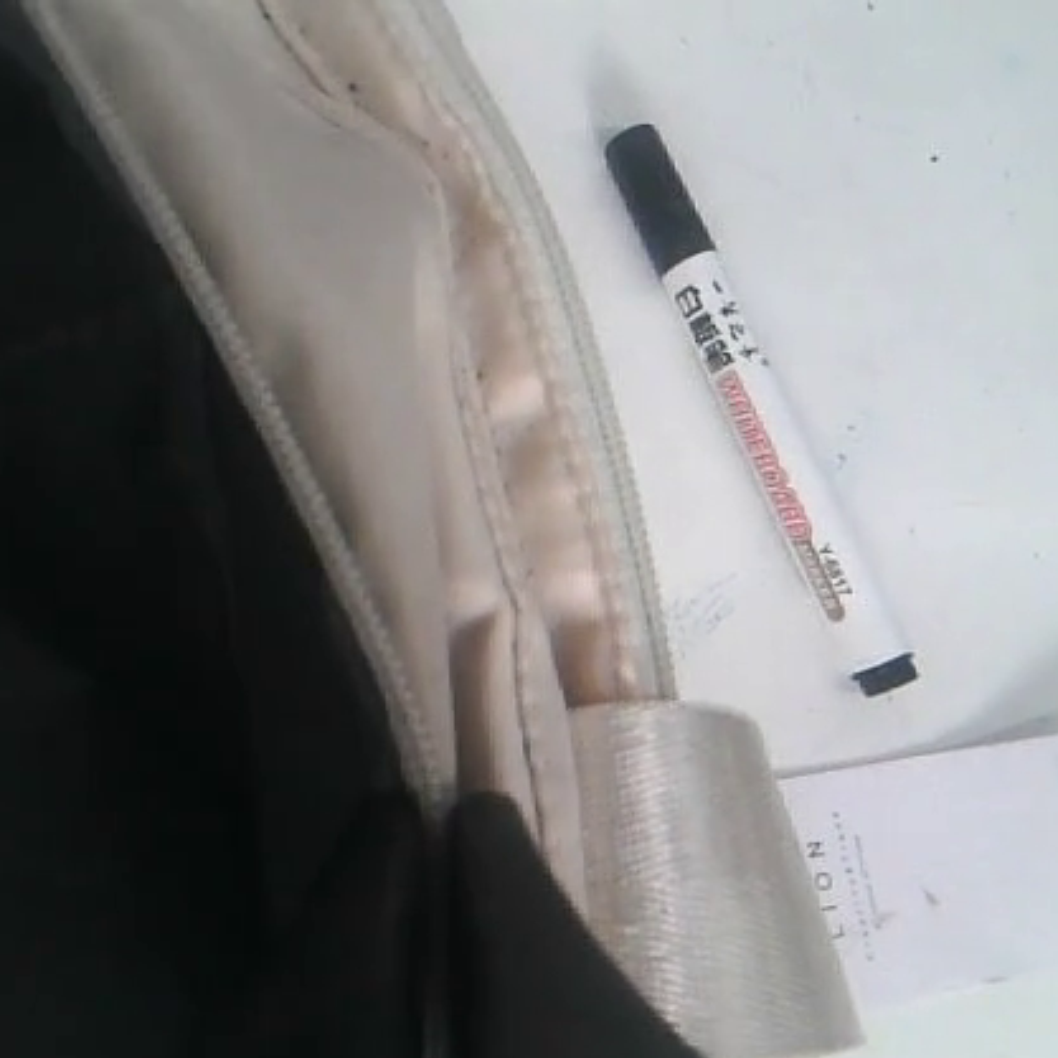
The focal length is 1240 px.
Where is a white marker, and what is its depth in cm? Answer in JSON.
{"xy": [757, 404], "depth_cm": 26.7}
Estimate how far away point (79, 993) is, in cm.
18.9
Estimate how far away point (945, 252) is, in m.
0.300
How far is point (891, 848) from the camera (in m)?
0.260
